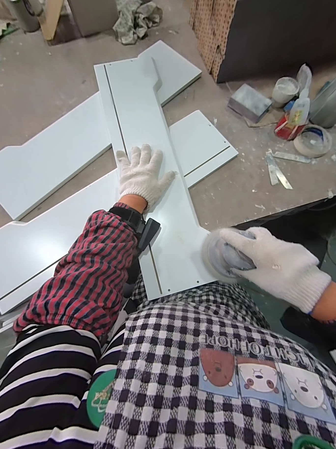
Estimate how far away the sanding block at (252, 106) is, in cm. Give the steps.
Endpoints: (234, 93), (265, 114)
Real size ~ 10.7 cm
Size in pixels = sqrt((265 - 234)**2 + (114 - 93)**2) = 37 px
Focal length ~ 170 px
Depth = focal length * real size / size in pixels = 170 * 10.7 / 37 = 49.2 cm
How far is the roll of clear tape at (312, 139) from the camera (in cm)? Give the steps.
Endpoints: (325, 129), (302, 155)
Real size ~ 9.4 cm
Size in pixels = sqrt((325 - 302)**2 + (155 - 129)**2) = 35 px
Depth = focal length * real size / size in pixels = 170 * 9.4 / 35 = 45.7 cm
